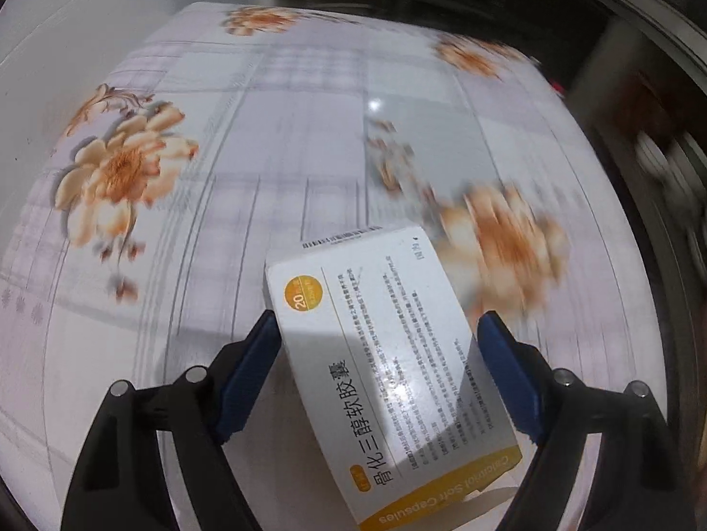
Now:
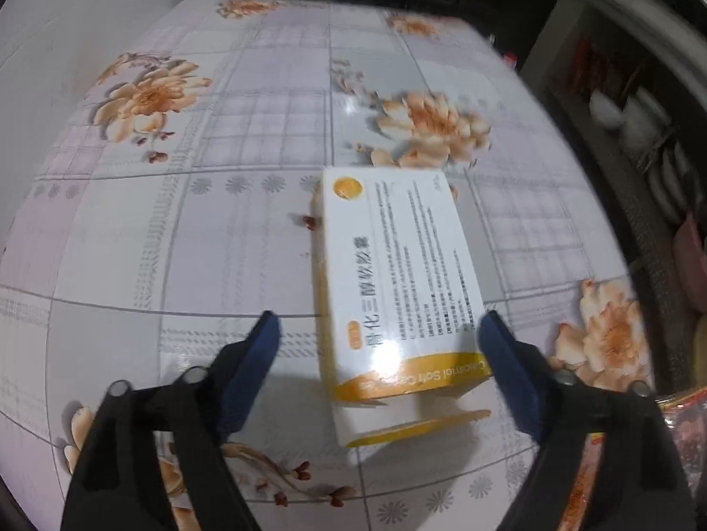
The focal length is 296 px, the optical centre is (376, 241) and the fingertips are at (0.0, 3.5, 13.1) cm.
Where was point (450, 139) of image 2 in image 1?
[524, 273]
